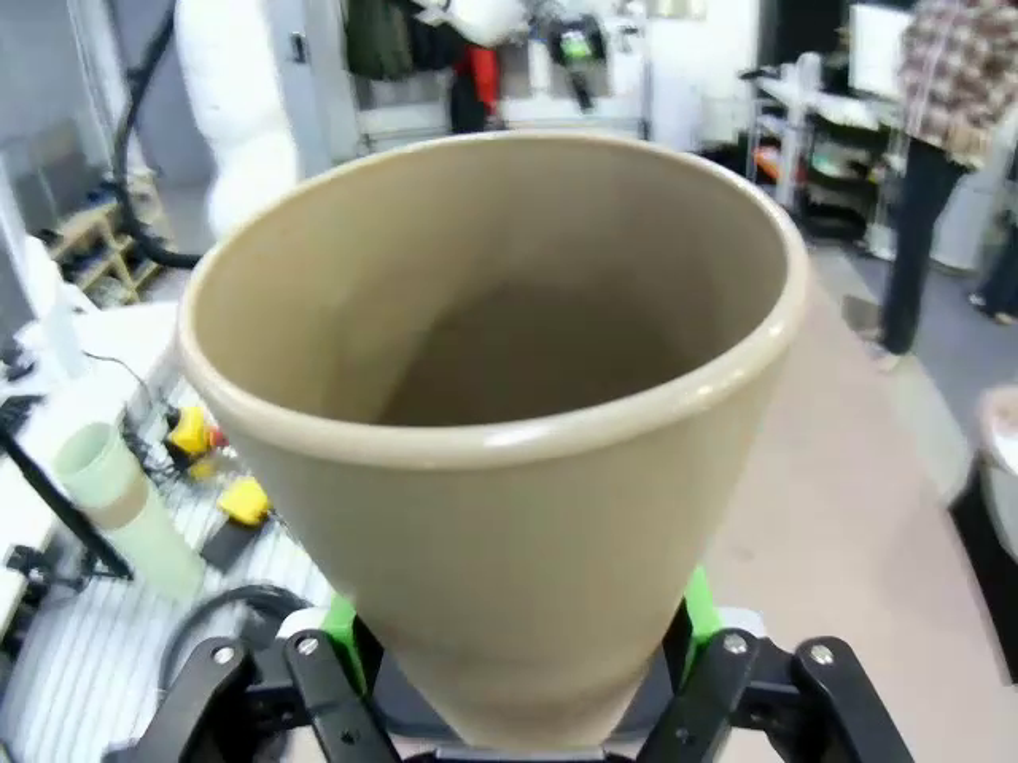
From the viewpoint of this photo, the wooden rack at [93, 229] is two hundred thirty-nine centimetres away.
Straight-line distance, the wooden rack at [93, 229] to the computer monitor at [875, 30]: three hundred ninety-eight centimetres.
